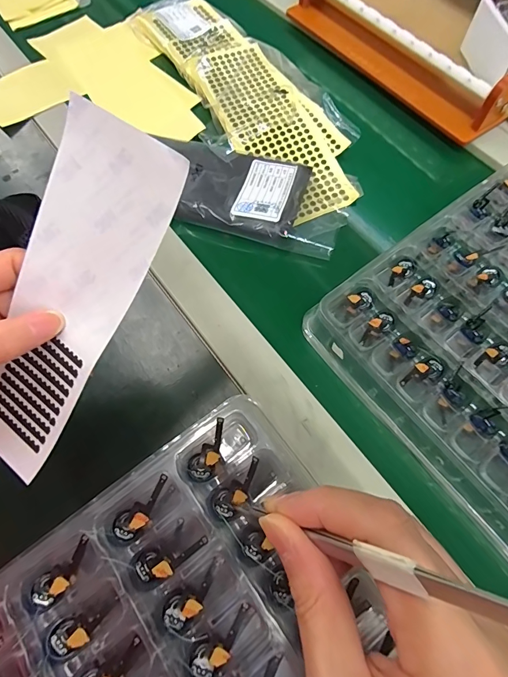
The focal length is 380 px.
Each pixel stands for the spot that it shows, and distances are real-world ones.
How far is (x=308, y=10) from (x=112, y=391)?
52.0 cm

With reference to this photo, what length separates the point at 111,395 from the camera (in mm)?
301

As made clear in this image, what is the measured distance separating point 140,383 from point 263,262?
0.165m

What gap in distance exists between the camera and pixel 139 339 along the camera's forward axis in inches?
12.38

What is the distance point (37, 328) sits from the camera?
0.192 metres

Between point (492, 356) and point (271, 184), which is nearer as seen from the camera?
point (492, 356)

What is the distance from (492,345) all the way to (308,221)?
0.190 m

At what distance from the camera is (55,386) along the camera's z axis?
205mm

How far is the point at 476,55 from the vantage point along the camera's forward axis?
425 mm

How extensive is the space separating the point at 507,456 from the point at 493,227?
0.625 ft

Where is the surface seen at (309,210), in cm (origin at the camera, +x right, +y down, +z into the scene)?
(5.4, -12.6, 36.6)

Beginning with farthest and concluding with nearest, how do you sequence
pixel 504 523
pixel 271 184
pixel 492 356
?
pixel 271 184, pixel 492 356, pixel 504 523

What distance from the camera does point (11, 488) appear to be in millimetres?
307

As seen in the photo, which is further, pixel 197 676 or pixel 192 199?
pixel 192 199

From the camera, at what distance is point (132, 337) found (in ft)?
1.037

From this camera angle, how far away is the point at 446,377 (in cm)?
27.6

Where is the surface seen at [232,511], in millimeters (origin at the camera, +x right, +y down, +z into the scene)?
(-12, 94, 207)

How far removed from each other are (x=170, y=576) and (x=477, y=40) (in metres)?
0.583

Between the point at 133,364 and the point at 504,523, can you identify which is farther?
the point at 133,364

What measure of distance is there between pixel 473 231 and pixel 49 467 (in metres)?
0.412

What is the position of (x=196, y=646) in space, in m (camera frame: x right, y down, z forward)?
(-0.028, 0.148, 0.186)

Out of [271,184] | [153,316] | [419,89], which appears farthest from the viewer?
[419,89]

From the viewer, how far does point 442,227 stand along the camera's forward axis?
327 mm
